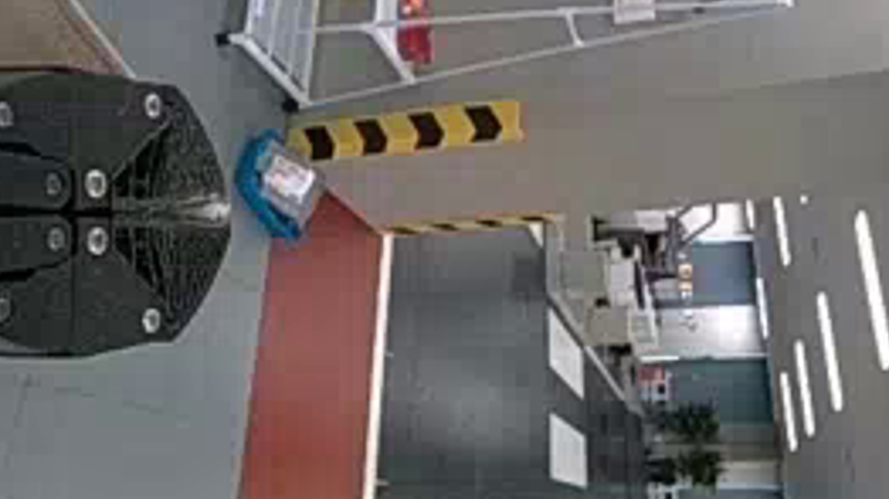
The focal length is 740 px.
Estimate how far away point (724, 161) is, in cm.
244.2
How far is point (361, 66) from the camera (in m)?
2.481
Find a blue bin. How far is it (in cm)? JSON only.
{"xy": [252, 188], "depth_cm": 217.1}
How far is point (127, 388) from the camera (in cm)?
167.5
